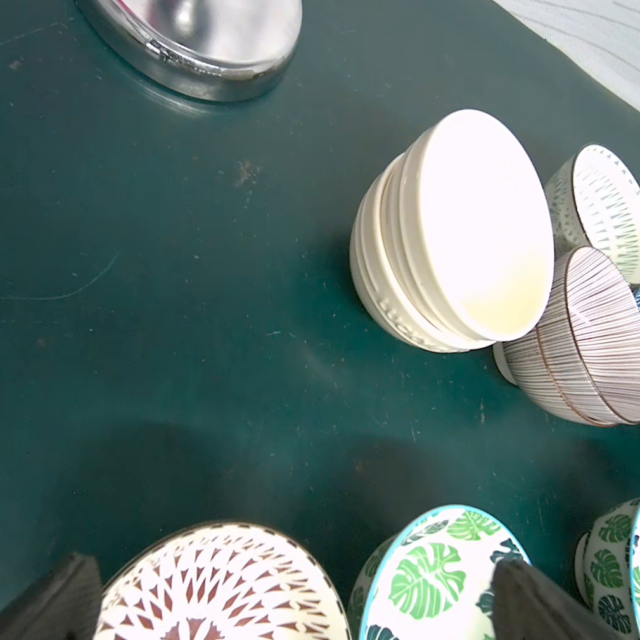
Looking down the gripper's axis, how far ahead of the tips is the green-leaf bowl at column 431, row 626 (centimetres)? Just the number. 8.6
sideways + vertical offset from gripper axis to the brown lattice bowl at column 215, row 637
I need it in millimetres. left 36 / down 107
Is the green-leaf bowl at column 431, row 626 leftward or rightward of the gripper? right
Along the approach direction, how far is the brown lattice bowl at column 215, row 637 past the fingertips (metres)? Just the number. 0.052
